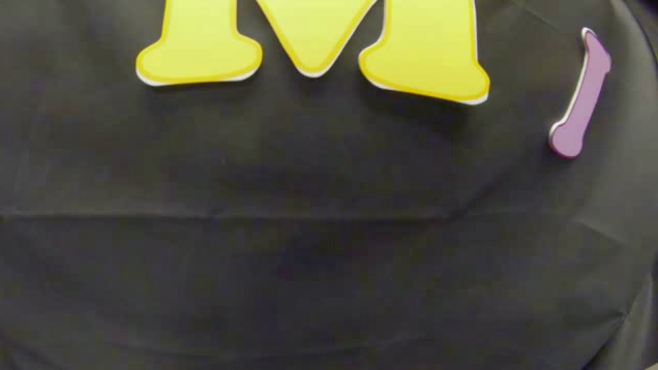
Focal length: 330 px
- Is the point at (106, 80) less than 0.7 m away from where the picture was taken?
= Yes.
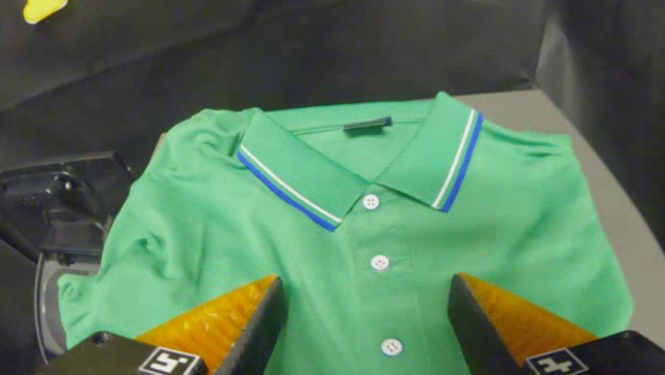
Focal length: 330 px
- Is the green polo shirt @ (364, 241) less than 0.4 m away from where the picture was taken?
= Yes.
